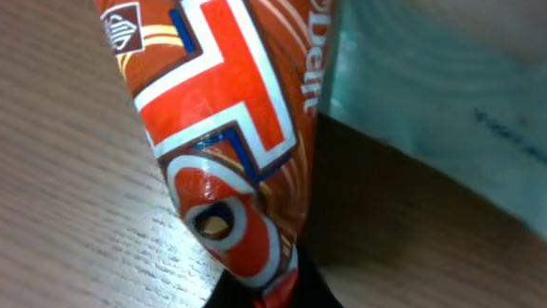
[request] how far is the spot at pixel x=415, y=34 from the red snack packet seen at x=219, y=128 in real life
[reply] Around 6.3 cm, point to point.
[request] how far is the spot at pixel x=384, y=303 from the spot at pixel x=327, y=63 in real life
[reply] Around 7.8 cm, point to point.
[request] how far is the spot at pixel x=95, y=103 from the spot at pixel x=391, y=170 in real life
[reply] Around 9.2 cm, point to point.
